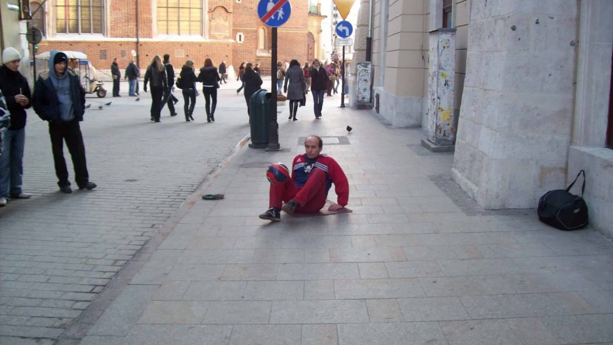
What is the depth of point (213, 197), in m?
7.953
